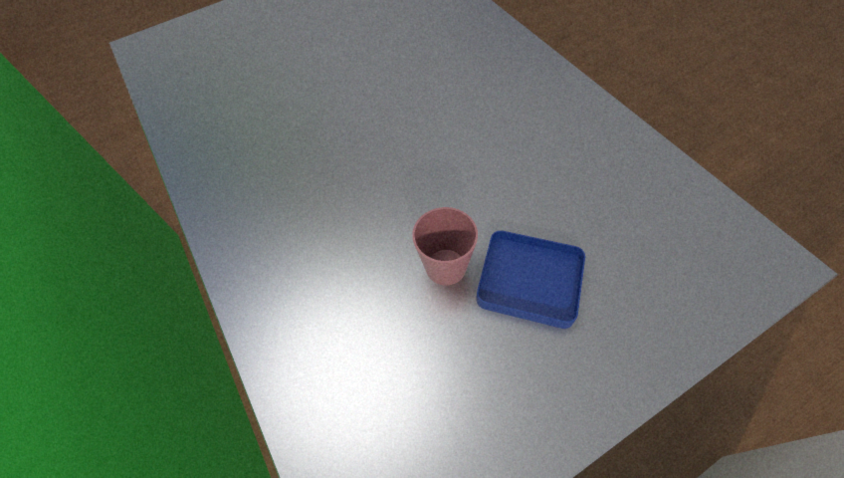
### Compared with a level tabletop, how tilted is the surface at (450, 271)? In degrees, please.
82 degrees

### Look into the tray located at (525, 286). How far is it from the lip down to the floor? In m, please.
0.02 m

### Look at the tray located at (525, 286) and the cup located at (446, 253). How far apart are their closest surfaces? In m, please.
0.02 m

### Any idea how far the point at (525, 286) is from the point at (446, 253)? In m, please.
0.12 m

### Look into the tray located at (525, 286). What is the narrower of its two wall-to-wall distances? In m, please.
0.12 m

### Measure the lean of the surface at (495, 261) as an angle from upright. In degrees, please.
90 degrees

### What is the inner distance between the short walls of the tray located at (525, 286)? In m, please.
0.13 m

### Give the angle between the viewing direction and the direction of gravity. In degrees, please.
31 degrees

